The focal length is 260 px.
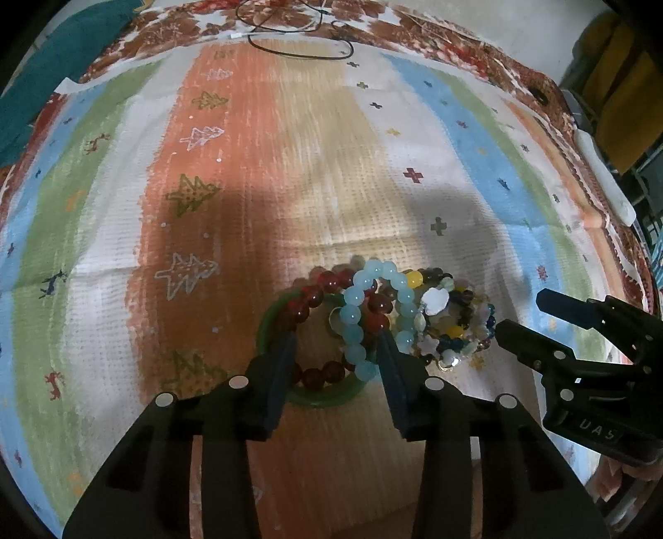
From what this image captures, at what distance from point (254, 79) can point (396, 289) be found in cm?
28.2

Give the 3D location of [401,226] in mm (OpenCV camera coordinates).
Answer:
(50, -36, 187)

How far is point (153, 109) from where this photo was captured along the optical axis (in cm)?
18.1

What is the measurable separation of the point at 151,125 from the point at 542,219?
1.544ft

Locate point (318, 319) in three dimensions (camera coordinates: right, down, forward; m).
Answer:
(-0.010, 0.027, 0.151)

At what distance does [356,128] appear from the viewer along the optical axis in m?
0.222

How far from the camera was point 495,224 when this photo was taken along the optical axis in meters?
0.212

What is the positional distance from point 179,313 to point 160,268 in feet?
0.111

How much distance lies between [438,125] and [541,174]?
0.239 m

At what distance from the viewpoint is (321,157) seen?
19.8cm

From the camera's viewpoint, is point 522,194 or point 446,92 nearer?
point 522,194

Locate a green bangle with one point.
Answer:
(327, 398)

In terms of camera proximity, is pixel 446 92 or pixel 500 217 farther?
pixel 446 92

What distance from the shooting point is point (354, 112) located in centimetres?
23.3

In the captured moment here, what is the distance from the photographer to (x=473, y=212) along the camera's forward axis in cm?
21.1

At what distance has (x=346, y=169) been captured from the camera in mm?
198

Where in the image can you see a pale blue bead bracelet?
(356,315)

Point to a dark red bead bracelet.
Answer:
[331,284]

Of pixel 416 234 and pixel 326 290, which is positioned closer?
pixel 326 290

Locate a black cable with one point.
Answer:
[294,55]

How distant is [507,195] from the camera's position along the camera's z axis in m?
0.242
